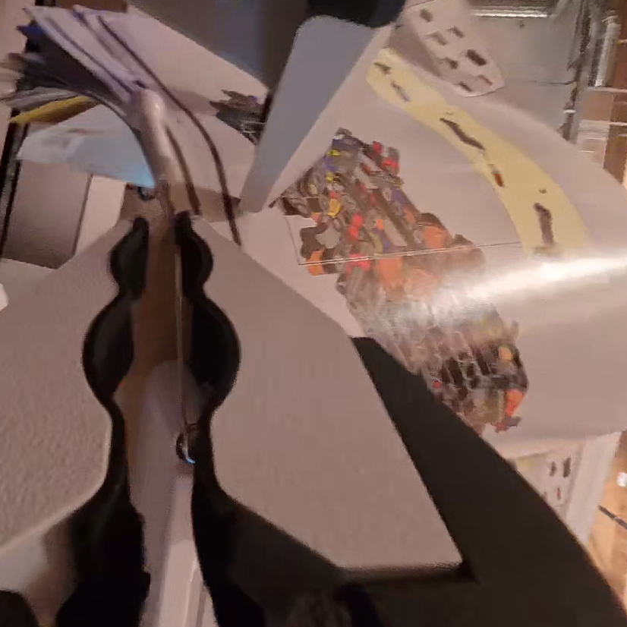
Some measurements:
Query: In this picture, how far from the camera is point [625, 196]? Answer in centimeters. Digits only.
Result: 27.2
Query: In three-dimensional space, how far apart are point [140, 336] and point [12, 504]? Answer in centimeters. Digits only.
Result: 10.6
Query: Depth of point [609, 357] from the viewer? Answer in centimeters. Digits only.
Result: 23.9
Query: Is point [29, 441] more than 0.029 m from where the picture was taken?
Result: Yes
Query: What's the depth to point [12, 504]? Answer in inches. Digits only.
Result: 2.5
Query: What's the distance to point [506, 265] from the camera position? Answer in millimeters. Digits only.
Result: 212
